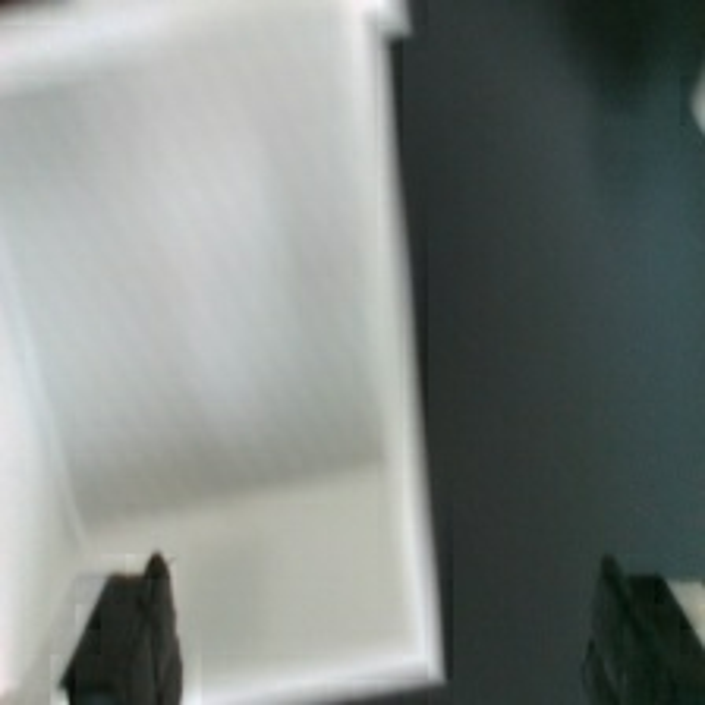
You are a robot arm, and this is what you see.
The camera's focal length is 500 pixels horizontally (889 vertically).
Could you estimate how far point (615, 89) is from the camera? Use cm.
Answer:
The depth is 13.0 centimeters.
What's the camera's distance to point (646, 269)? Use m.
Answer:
Somewhere near 0.141 meters.
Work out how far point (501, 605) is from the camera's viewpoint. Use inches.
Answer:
About 6.6 inches from the camera.
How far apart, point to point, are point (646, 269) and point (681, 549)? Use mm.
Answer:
That's roughly 60 millimeters.
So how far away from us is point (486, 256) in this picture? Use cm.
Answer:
Roughly 13.9 centimeters from the viewpoint.
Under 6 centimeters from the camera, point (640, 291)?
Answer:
no
